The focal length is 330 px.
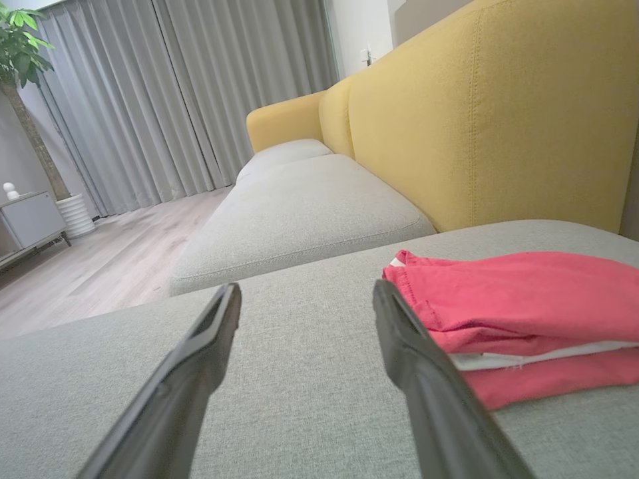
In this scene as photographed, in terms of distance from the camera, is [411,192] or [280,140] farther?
[280,140]

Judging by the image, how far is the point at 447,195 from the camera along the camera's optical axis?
0.627 m

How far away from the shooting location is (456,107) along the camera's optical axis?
1.819 feet

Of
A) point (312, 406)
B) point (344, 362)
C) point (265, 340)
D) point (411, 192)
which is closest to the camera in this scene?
point (312, 406)

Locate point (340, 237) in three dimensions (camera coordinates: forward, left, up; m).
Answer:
(0.621, -0.039, 0.002)

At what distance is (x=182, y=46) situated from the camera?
3189 mm

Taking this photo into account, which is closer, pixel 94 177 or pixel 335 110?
pixel 335 110

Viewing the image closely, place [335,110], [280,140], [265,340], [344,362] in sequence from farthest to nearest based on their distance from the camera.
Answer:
1. [280,140]
2. [335,110]
3. [265,340]
4. [344,362]

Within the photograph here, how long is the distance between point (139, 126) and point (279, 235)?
3.445 metres

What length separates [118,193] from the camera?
3557 millimetres

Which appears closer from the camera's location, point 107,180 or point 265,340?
point 265,340

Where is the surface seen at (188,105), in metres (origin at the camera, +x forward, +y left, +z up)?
(3.356, 1.333, 1.355)

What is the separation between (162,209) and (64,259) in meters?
1.049

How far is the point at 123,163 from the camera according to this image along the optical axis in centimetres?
346.8

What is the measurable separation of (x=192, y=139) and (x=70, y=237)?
1512 mm

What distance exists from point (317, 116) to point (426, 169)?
7.040 ft

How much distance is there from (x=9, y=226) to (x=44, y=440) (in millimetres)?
2698

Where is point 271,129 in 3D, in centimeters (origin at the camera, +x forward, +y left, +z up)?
(274.3, 39.8, 89.7)

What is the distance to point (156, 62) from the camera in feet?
10.530

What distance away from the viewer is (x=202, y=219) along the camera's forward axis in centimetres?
244.5

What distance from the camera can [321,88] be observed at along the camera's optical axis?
3428 mm

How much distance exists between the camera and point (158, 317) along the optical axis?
39.1 centimetres

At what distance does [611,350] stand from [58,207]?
11.504 ft
